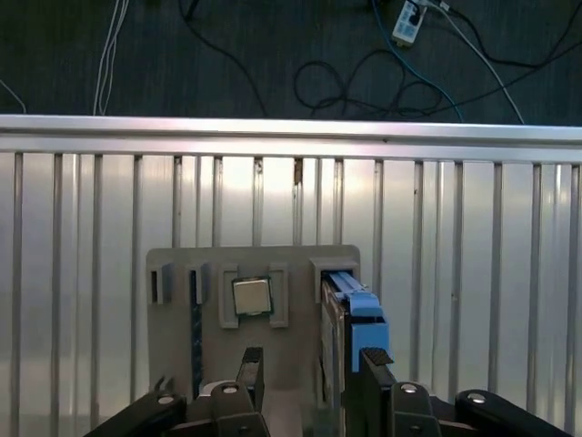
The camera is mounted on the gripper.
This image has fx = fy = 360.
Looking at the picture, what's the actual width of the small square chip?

3.3 centimeters.

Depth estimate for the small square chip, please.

33.6 centimeters.

